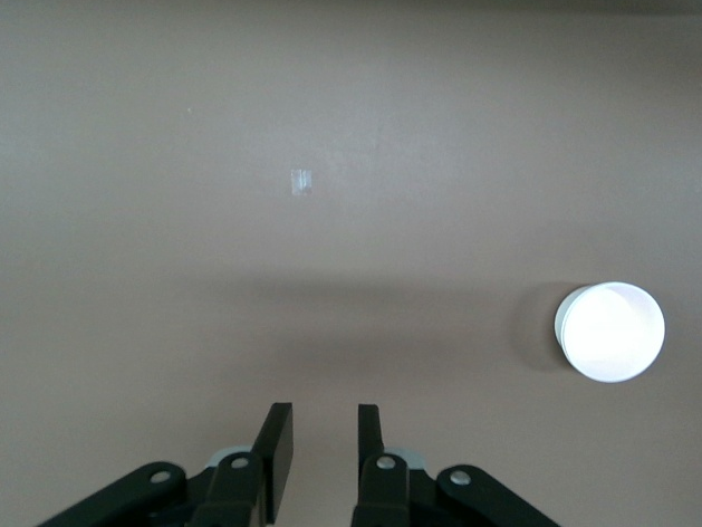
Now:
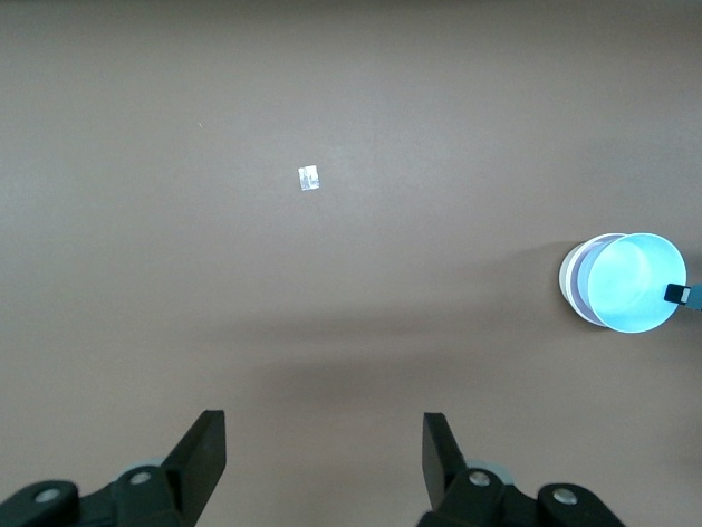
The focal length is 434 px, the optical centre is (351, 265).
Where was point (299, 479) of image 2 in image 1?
hidden
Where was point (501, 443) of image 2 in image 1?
hidden
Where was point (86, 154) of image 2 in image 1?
[62, 128]
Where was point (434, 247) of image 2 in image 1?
[427, 271]
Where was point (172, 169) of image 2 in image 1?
[155, 155]
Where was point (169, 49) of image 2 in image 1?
[163, 22]
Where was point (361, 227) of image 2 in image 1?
[351, 241]
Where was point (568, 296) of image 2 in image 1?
[562, 341]
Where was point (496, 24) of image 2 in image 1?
[523, 37]
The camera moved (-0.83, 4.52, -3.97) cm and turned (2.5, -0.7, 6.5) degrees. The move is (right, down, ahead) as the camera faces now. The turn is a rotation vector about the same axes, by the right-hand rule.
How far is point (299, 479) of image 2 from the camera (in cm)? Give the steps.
In image 1: hidden, so can't triangulate
Depth by eye ≈ 61.5 cm
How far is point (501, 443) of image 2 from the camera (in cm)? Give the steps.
In image 1: hidden, so can't triangulate
Depth by eye ≈ 60.7 cm
